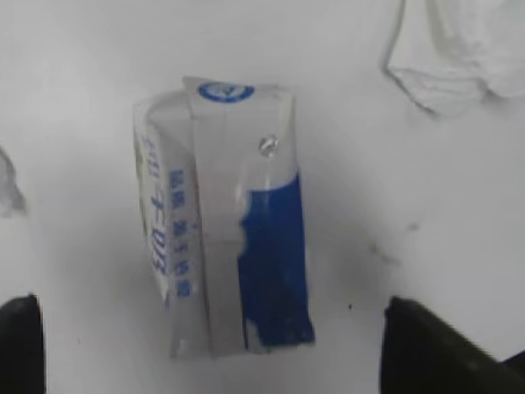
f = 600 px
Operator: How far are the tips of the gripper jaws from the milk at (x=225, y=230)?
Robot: About 4 centimeters from the milk at (x=225, y=230).
